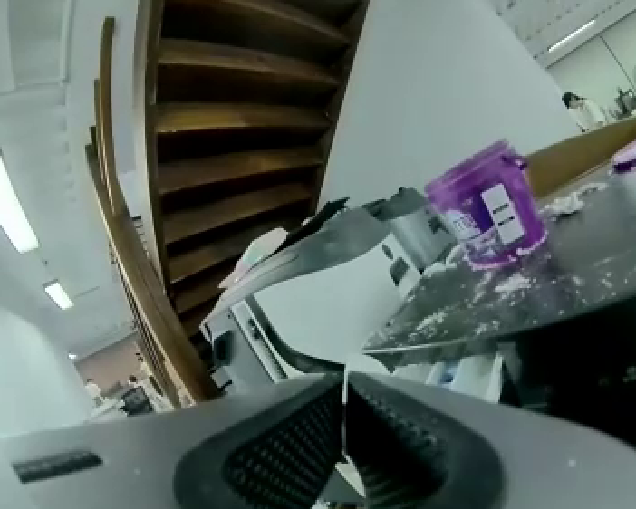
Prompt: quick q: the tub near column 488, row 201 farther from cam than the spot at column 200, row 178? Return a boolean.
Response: false

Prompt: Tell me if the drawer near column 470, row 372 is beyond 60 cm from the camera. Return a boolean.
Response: false

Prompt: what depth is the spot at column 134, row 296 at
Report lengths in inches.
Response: 53.5 in

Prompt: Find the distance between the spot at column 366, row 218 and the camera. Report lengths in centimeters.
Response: 81.3 cm

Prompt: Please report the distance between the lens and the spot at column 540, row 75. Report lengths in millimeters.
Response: 1071 mm

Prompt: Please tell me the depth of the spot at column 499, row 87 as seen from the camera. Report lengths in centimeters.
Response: 118.0 cm

